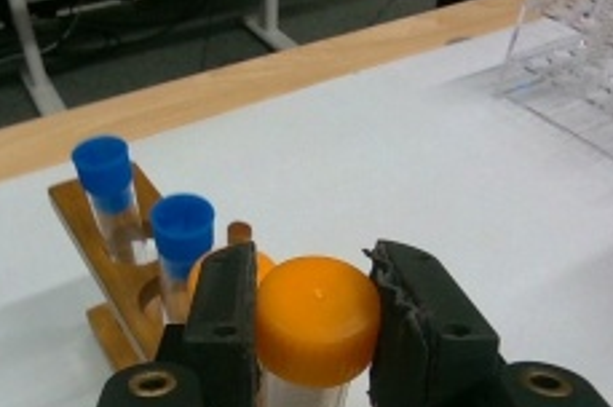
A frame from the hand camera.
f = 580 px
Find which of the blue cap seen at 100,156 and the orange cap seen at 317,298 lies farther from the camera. The blue cap.
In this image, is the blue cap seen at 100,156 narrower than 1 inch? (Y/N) Y.
